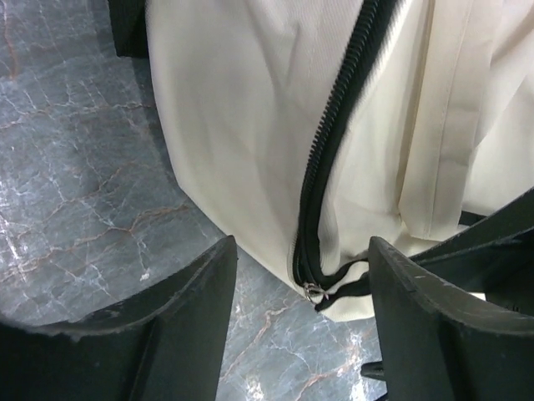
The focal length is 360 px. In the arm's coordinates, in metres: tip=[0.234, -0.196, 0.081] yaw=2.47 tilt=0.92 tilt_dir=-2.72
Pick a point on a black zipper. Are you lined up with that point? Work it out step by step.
Black zipper: pixel (340, 125)
Spot straight below the gripper: (303, 246)
Gap right in the picture ≈ -0.007 m (measured parallel to the ground, though from here the point appears right of the landing spot)
Gap up in the picture ≈ 0.046 m
Picture right, in the arm's axes = (cos(yaw), sin(yaw)) = (cos(2.47), sin(2.47)) = (-0.783, 0.622)
Picture up, in the arm's axes = (-sin(yaw), cos(yaw)) = (-0.622, -0.783)
Move = gap right * picture right + gap up * picture up = -0.007 * (-0.783, 0.622) + 0.046 * (-0.622, -0.783) = (-0.023, -0.040) m
Target = tip + move = (0.234, -0.196) + (-0.023, -0.040) = (0.211, -0.236) m
Distance to move = sqrt((-0.023)^2 + (-0.040)^2) = 0.046 m
Lined up (within 0.02 m)? 0.046 >= 0.02, so no
